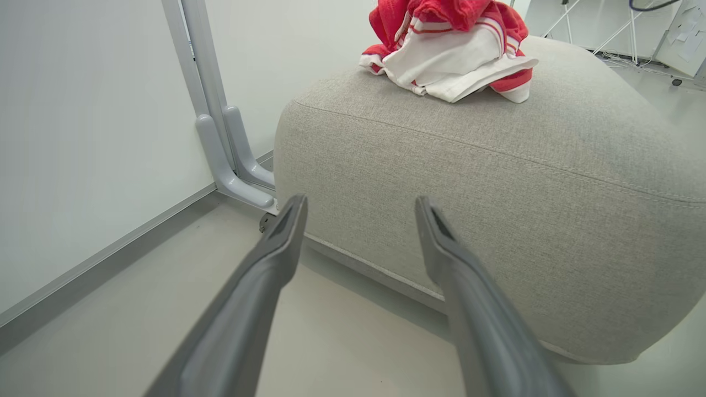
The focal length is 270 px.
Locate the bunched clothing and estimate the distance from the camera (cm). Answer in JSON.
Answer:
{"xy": [452, 50], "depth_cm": 28.8}

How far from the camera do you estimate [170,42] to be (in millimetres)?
444

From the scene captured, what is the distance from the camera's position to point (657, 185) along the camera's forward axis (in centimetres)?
22.5

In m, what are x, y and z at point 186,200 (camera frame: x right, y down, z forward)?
(-0.350, 0.019, 0.565)

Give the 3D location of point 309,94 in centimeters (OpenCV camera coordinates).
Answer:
(-6.2, -13.7, 38.2)

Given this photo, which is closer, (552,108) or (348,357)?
(552,108)

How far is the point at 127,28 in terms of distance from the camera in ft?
1.262

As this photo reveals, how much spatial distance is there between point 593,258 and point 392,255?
0.680ft

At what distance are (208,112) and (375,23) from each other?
39.4 centimetres

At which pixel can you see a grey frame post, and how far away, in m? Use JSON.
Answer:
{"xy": [220, 137], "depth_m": 0.583}

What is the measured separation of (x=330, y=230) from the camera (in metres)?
0.405

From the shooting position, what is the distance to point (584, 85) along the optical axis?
35.6 centimetres

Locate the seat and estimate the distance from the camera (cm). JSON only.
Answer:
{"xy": [496, 165], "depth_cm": 26.8}

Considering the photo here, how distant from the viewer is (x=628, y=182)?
0.231 m

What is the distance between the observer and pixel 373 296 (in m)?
0.476

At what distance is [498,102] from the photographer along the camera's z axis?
1.011 feet

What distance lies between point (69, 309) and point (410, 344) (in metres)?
0.559

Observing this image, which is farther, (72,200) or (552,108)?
(72,200)

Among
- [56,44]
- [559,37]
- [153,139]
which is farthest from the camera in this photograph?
[559,37]

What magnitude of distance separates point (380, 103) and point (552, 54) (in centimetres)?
42.8
